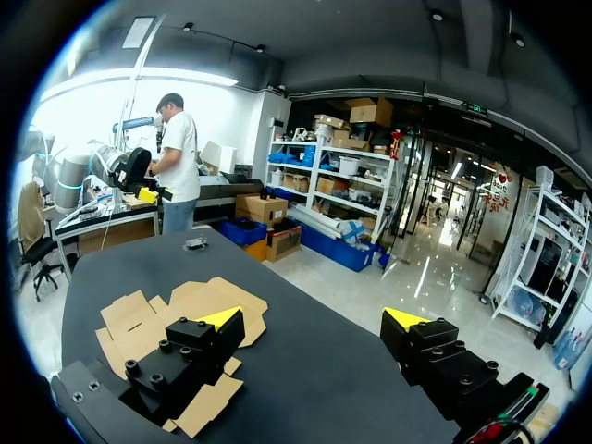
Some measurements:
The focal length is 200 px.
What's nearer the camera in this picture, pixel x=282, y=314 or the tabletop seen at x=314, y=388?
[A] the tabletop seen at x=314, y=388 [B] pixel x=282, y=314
A
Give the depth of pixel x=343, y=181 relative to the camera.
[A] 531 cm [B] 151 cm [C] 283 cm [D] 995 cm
C
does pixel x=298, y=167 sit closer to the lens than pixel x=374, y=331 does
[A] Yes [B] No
B
